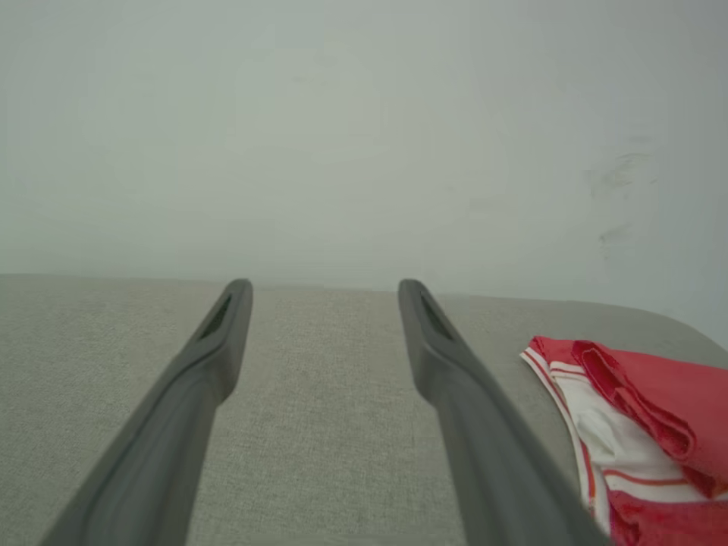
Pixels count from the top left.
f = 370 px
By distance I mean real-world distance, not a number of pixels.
line length the point at 607,114 to the point at 632,453: 49.1 cm.
the point at 632,453 or the point at 504,32 farther away: The point at 504,32.
more distant of the point at 260,384 / the point at 290,36: The point at 290,36.
camera-to-point at 553,348 distance: 33.2 cm.
more distant: the point at 219,514 or the point at 607,114: The point at 607,114.
the point at 290,36 → the point at 219,514 length: 59.0 cm.
